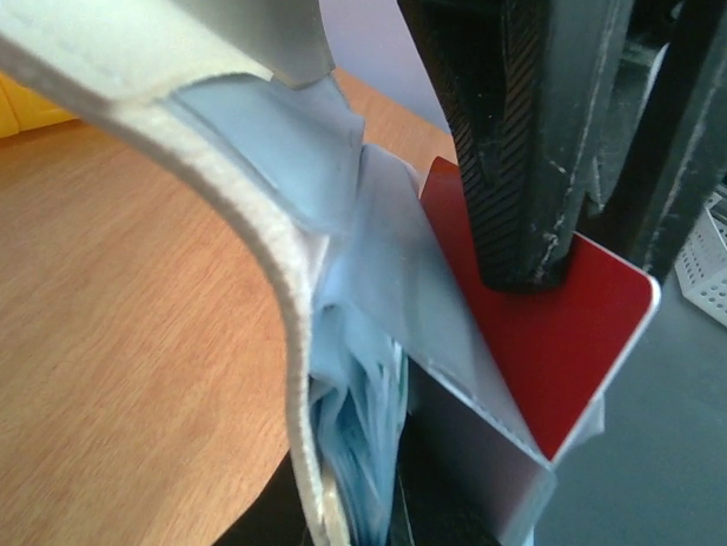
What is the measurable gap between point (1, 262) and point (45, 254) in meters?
0.025

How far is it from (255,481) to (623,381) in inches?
16.41

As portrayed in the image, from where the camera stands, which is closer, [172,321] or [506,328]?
[506,328]

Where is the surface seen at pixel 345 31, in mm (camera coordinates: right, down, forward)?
(-27, -365, 693)

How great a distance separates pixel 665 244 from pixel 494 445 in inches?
1.46

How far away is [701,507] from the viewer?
43.4 centimetres

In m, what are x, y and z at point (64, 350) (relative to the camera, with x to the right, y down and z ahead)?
(-0.184, 0.048, 0.278)

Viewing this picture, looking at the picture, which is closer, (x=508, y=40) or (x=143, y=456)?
(x=508, y=40)

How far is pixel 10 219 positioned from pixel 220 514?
0.811ft

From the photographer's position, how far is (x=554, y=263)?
0.063m

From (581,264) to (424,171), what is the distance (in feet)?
1.865

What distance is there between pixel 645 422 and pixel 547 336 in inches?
19.98

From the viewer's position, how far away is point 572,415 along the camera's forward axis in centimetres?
6.2

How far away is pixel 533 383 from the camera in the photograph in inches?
2.73

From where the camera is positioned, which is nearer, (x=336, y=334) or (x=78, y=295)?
(x=336, y=334)

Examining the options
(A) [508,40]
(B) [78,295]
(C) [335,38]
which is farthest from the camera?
(C) [335,38]

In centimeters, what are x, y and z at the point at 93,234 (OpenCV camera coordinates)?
(-20.1, -2.9, 33.8)

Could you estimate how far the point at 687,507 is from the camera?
0.426 meters

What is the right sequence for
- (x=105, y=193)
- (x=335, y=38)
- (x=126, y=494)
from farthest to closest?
(x=335, y=38) → (x=105, y=193) → (x=126, y=494)

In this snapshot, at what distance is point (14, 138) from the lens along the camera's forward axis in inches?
14.14

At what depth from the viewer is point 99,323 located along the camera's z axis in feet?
0.977

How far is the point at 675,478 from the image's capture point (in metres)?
0.443

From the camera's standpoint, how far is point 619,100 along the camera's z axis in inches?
3.44
